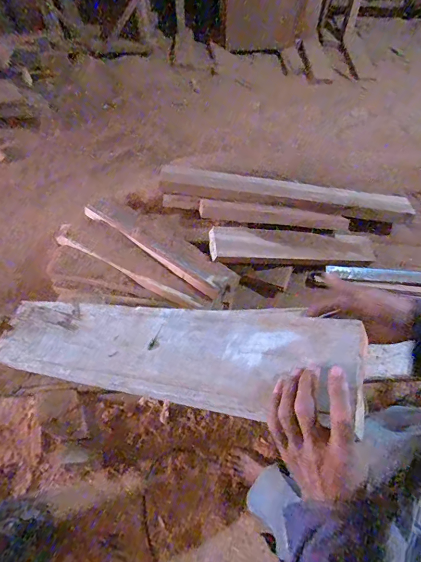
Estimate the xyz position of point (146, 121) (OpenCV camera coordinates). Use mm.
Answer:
(-298, -749, 1679)

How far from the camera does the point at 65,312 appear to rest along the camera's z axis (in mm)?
620

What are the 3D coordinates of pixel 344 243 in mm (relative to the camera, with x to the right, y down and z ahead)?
(536, -148, 1442)

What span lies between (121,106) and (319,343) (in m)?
1.63

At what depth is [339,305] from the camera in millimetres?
1427

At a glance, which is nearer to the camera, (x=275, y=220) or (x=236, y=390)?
(x=236, y=390)

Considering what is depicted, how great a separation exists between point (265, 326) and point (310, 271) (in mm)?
1005

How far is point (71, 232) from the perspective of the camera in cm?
140.1

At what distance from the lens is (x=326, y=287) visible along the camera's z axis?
140.4 centimetres

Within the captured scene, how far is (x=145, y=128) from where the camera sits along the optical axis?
1725 millimetres

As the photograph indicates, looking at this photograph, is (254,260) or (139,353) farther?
(254,260)

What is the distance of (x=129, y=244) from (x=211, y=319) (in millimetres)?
910

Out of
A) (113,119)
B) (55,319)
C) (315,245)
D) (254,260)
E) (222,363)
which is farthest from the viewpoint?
(113,119)

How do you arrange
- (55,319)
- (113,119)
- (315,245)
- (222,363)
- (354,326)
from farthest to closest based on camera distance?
(113,119), (315,245), (55,319), (222,363), (354,326)

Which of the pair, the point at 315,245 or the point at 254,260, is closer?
the point at 254,260

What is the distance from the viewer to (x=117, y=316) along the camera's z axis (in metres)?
0.56

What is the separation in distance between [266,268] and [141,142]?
96.6cm

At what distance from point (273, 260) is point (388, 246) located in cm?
57.2

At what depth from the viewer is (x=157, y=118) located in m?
1.72

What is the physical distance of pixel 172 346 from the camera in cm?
49.3

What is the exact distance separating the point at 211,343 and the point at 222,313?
41 millimetres

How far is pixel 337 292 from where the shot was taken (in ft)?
4.64

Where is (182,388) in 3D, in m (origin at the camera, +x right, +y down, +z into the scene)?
(-0.032, 0.128, 0.446)
